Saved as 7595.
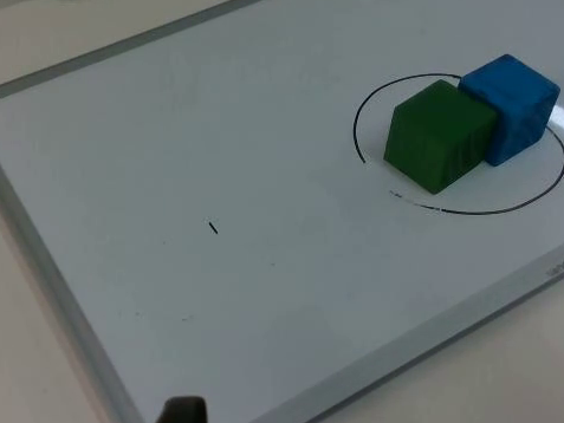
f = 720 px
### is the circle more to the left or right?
right

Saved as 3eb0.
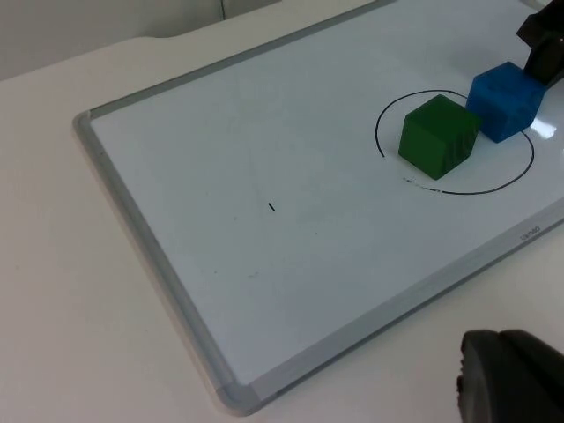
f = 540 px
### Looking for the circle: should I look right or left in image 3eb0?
right

